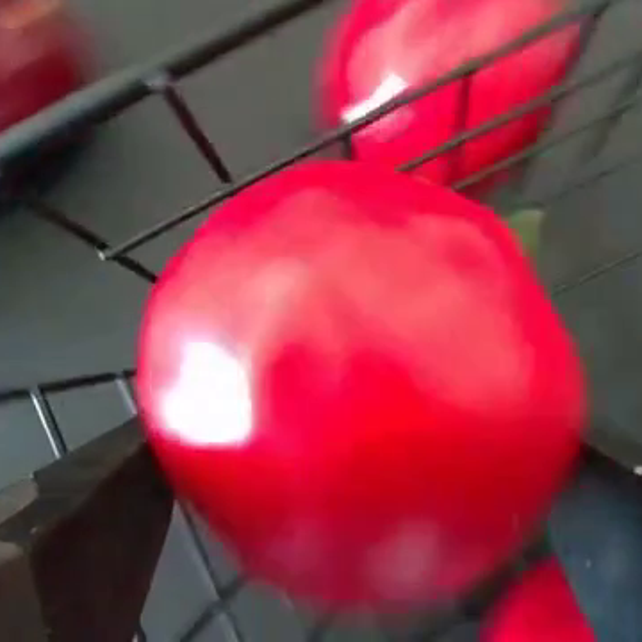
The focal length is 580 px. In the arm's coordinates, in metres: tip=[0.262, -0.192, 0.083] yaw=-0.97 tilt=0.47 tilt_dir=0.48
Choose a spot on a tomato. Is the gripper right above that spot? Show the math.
Tomato: pixel (359, 373)
Where the gripper would land: (352, 427)
Gap right in the image: about -0.005 m
Gap up in the image: about 0.008 m
Image right, in the arm's axes = (cos(yaw), sin(yaw)) = (cos(-0.97), sin(-0.97)) = (0.565, -0.825)
Image up, in the arm's axes = (-sin(yaw), cos(yaw)) = (0.825, 0.565)
Move = gap right * image right + gap up * image up = -0.005 * (0.565, -0.825) + 0.008 * (0.825, 0.565) = (0.004, 0.009) m
Goal = tip + move = (0.262, -0.192) + (0.004, 0.009) = (0.266, -0.183) m
Distance to move = sqrt(0.004^2 + 0.009^2) = 0.010 m
Lined up (within 0.02 m)? 0.010 < 0.02, so yes
